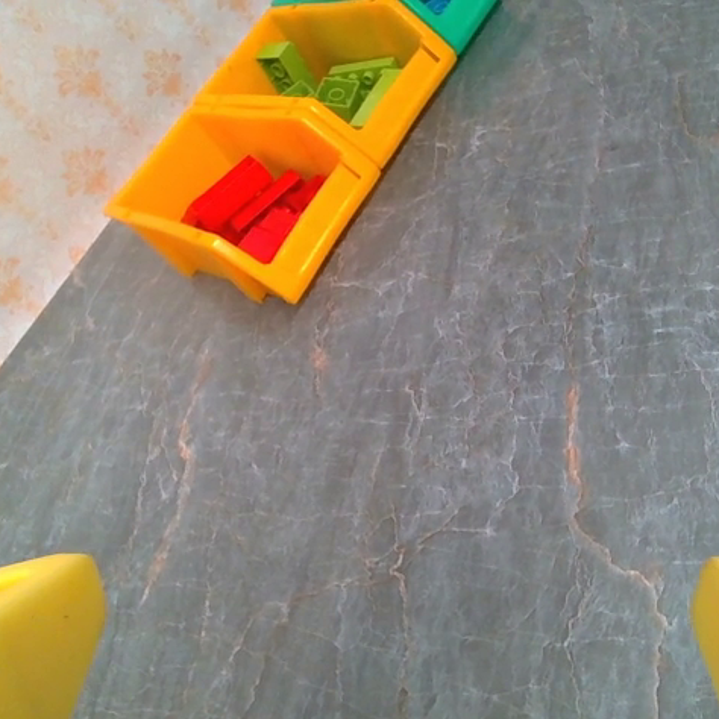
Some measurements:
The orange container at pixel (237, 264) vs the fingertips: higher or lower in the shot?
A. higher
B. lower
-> A
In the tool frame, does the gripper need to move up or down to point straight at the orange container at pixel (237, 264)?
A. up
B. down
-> B
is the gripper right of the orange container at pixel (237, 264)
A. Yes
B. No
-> A
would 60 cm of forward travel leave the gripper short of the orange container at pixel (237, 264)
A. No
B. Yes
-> A
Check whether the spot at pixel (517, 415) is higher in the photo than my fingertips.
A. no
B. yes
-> B
